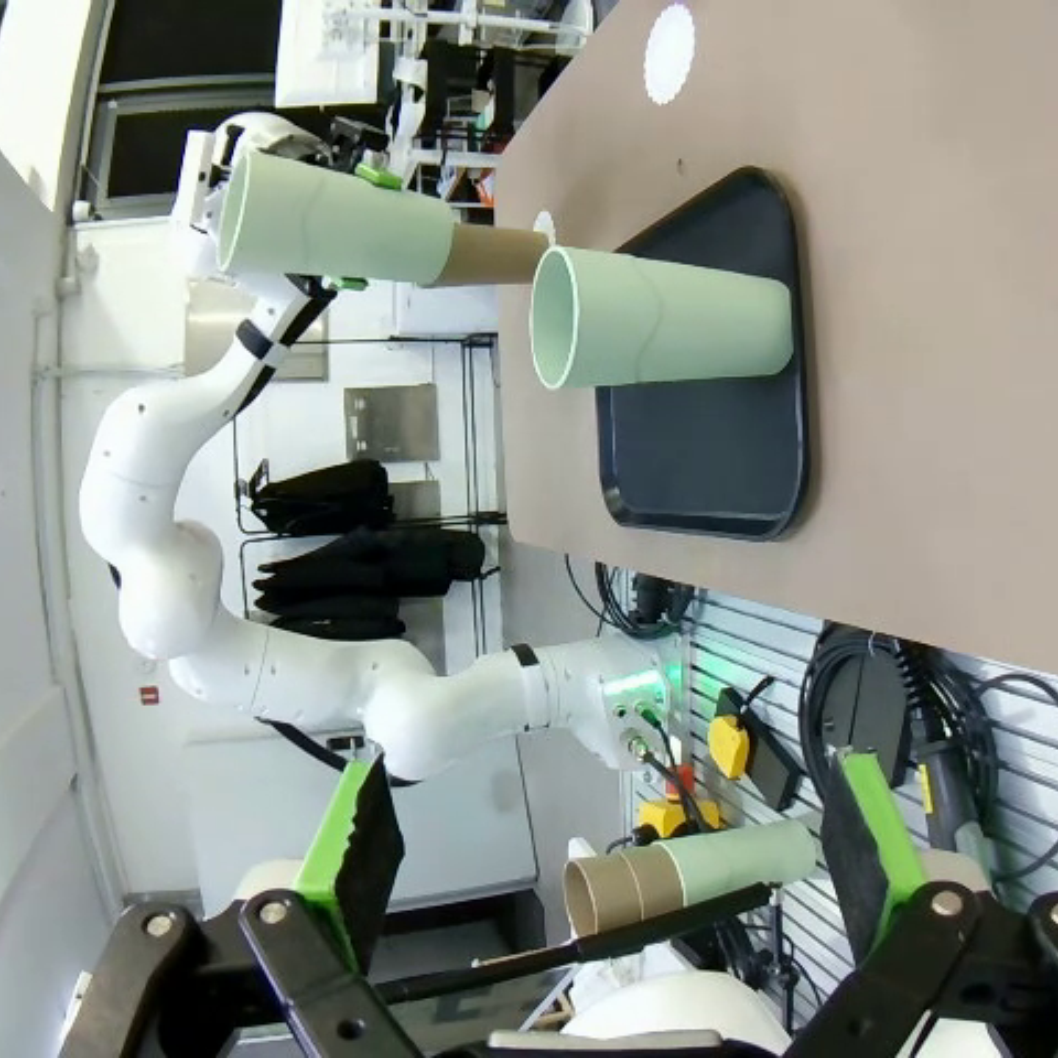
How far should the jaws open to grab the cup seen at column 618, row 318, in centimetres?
Approximately 7.3 centimetres.
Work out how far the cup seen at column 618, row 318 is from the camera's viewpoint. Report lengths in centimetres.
Approximately 44.1 centimetres.
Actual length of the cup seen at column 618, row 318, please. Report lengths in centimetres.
Approximately 17.0 centimetres.
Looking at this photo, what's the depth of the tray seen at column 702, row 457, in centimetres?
Approximately 63.4 centimetres.
